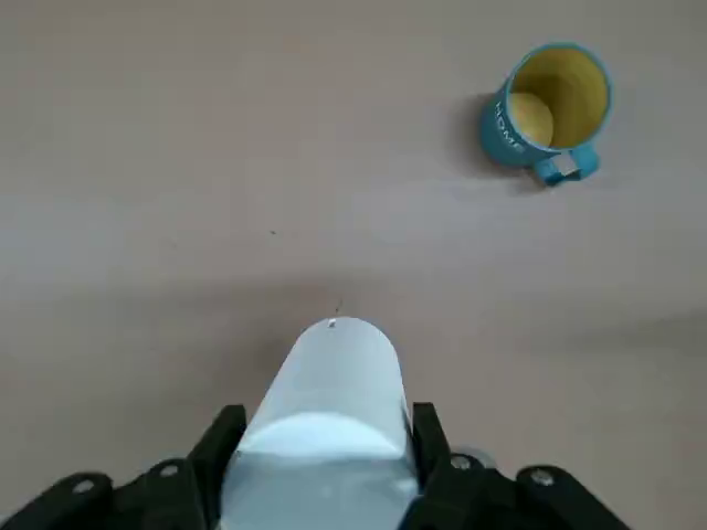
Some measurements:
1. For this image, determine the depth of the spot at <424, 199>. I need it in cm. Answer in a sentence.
The z-distance from the camera to the spot at <424, 199> is 41.2 centimetres.
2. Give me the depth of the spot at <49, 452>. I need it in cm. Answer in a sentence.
Looking through the camera, the spot at <49, 452> is about 43.2 centimetres away.
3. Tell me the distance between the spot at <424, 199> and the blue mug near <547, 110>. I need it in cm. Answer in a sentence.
The 3D distance between the spot at <424, 199> and the blue mug near <547, 110> comes to 13.9 centimetres.
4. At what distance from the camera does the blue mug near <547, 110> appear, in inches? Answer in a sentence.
The range from the camera to the blue mug near <547, 110> is 15.6 inches.
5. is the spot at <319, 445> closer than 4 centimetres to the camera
No
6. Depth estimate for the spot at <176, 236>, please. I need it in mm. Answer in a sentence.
Looking through the camera, the spot at <176, 236> is about 420 millimetres away.
